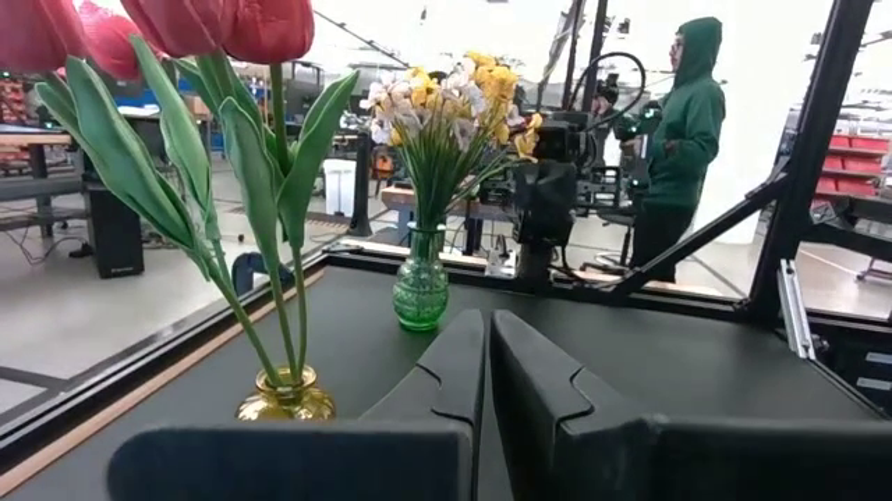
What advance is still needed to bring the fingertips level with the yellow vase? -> ~13.6 centimetres
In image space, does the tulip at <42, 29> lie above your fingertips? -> yes
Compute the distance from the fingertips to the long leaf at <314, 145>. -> ~13.9 centimetres
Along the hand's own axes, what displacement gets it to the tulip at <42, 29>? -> 14.0 centimetres to the left, 7.4 centimetres up and 6.2 centimetres forward
